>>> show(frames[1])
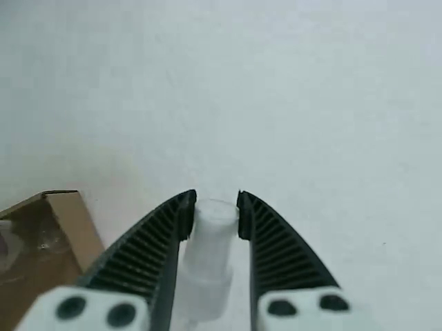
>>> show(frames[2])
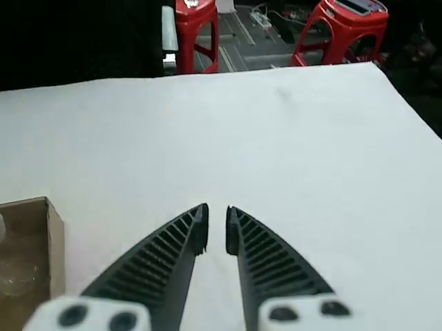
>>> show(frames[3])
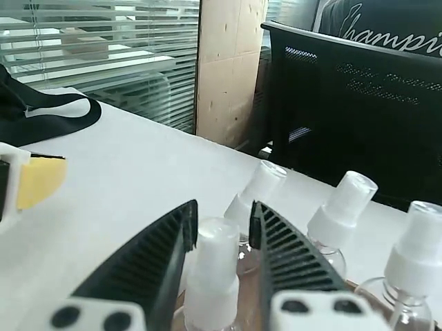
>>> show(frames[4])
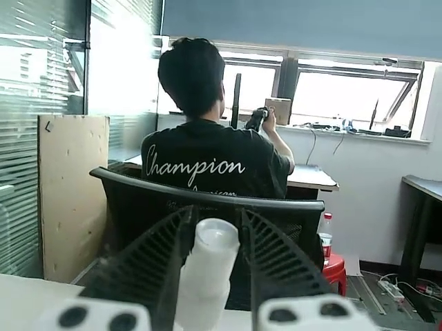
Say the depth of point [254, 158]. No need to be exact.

844 mm.

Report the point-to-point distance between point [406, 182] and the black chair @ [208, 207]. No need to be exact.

2080 mm.

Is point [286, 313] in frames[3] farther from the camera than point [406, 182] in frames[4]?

Nope.

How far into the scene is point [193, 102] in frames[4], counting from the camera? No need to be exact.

913 mm.

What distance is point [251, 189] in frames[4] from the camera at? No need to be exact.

840 mm.

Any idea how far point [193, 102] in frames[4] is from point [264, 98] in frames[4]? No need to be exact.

1499 mm.

